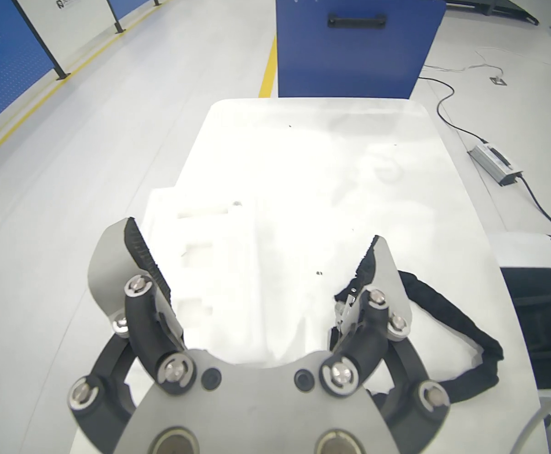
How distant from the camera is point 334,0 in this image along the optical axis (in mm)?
495

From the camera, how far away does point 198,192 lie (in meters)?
0.41

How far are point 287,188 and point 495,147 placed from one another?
1565 millimetres

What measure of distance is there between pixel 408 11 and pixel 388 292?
0.72 meters

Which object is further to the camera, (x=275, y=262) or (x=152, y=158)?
(x=152, y=158)

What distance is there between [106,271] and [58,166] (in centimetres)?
206.2

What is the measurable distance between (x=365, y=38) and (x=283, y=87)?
24.9 cm

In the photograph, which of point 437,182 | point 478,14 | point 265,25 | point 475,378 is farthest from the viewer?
point 478,14

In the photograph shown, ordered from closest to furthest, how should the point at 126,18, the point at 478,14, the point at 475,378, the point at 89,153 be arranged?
the point at 475,378, the point at 89,153, the point at 478,14, the point at 126,18

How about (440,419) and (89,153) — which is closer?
(440,419)

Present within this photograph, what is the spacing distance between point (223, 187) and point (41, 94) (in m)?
3.32

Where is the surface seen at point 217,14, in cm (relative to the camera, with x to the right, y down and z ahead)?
(-83.1, -309.7, 294.4)

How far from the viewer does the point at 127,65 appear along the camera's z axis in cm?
222.6

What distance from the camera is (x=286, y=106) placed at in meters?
0.61

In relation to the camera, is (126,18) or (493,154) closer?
(493,154)

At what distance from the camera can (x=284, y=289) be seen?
1.131 ft

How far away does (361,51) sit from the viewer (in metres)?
0.57

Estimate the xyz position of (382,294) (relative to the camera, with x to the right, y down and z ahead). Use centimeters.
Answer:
(4.2, 2.7, 8.8)

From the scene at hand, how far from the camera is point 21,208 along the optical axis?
1.21m

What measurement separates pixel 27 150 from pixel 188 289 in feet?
7.78

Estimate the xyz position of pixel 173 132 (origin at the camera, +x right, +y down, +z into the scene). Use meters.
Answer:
(-0.754, -0.697, 1.543)

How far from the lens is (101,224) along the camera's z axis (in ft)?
3.69

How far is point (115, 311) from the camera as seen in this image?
0.249ft
